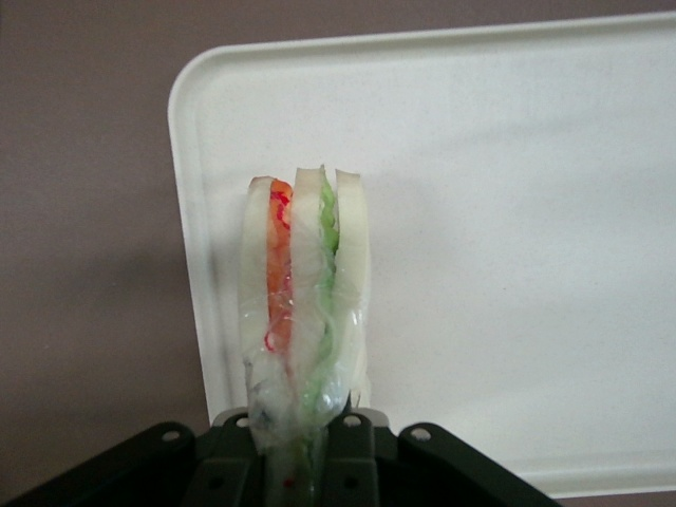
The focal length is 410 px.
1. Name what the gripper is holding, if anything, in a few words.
a sandwich in clear plastic wrap
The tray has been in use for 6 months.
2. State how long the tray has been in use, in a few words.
6 months
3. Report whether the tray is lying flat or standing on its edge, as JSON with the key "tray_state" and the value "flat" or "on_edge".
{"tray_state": "flat"}
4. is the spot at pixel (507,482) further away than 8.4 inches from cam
no
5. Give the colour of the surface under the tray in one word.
brown
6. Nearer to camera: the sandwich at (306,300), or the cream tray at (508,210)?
sandwich
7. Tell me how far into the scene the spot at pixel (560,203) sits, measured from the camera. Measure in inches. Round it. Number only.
9
